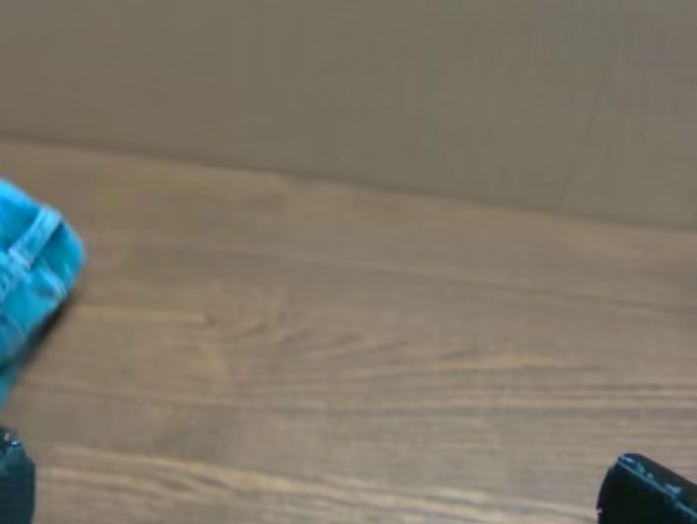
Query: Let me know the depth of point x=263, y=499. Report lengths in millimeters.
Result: 282
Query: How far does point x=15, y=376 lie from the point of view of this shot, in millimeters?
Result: 321
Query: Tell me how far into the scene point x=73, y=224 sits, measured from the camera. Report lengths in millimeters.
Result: 471
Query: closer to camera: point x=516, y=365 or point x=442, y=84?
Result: point x=516, y=365
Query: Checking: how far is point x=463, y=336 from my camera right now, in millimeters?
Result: 418
